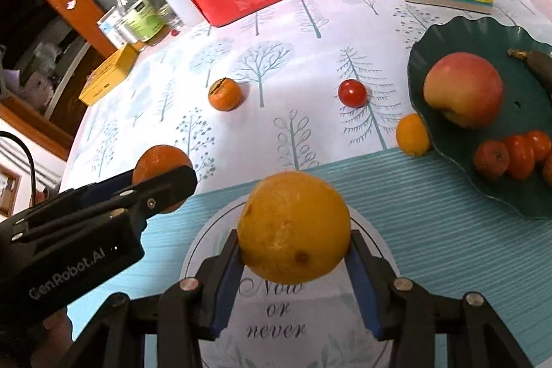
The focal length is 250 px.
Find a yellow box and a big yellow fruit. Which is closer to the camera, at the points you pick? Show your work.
Yellow box: at (118, 66), depth ≈ 44.5 cm
Big yellow fruit: at (295, 223), depth ≈ 9.4 cm
Depths: 9.4 < 44.5
Answer: big yellow fruit
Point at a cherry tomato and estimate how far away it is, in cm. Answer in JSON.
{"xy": [352, 92], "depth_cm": 22.0}
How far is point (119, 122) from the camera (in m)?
0.390
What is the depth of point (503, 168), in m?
0.139
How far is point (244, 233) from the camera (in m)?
0.103
